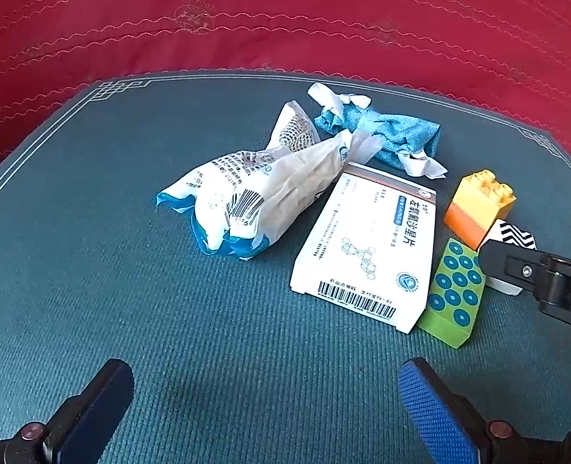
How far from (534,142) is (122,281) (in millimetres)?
550

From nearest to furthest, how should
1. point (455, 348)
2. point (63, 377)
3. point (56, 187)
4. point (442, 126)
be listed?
point (63, 377) → point (455, 348) → point (56, 187) → point (442, 126)

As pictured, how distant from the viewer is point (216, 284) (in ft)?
0.517

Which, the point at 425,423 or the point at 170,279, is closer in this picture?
the point at 425,423

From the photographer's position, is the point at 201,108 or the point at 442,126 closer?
the point at 201,108

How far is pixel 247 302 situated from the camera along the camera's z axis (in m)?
0.151

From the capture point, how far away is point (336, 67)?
0.497 metres

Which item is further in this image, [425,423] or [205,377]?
[205,377]

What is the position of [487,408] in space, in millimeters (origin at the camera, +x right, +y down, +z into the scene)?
(98, 80, 115)

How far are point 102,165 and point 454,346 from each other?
0.275m

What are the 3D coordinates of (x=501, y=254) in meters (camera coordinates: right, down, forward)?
(0.104, 0.008, 0.131)

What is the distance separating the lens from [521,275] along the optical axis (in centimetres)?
11.9

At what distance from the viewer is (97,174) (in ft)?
0.733

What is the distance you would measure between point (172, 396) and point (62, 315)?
76 millimetres

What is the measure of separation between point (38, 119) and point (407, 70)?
0.688m

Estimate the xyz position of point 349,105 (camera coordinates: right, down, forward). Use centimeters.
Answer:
(5.4, -10.7, 25.5)

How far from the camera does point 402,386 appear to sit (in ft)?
0.344

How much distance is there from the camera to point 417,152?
0.216m

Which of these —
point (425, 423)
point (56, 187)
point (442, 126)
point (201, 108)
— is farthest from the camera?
point (442, 126)

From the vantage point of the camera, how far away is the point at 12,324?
125 mm

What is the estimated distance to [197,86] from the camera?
0.363 m

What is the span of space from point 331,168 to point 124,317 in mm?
139

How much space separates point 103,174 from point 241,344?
17.9 cm
